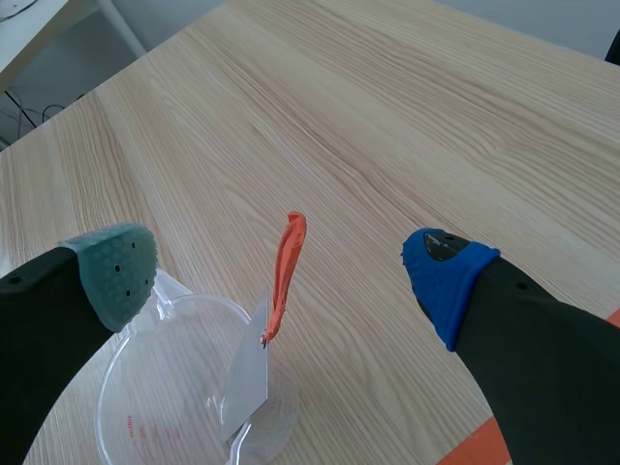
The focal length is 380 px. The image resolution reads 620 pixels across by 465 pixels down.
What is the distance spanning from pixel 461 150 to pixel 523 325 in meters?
0.267

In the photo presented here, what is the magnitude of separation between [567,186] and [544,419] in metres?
0.251

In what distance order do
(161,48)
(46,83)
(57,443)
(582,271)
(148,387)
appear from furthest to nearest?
(46,83) > (161,48) > (57,443) > (582,271) > (148,387)

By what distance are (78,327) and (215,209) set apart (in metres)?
0.278

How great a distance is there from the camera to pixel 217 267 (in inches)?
12.87

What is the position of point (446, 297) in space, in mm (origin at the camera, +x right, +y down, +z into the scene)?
(34, 18, 100)

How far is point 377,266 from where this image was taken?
0.926 ft

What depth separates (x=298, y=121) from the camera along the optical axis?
395 millimetres

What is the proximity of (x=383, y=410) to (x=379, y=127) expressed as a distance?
244mm

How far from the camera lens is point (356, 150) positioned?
350 millimetres

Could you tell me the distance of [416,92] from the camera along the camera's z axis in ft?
1.204

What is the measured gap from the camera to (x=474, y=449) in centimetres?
20.6

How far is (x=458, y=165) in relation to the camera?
0.308m

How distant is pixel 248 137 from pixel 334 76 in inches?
4.61

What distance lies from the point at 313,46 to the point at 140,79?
0.863ft

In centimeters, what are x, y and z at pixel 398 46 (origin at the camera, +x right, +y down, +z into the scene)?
(9.0, -20.2, 41.2)

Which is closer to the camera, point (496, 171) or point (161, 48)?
point (496, 171)

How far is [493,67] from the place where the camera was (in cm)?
35.4

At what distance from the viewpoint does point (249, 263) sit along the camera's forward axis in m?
0.319

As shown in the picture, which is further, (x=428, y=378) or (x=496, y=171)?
(x=496, y=171)

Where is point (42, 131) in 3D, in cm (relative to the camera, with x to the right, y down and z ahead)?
(-40.3, -14.6, 55.1)

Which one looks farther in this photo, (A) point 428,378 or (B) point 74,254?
(A) point 428,378

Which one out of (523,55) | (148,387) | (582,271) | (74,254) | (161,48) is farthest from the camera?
(161,48)
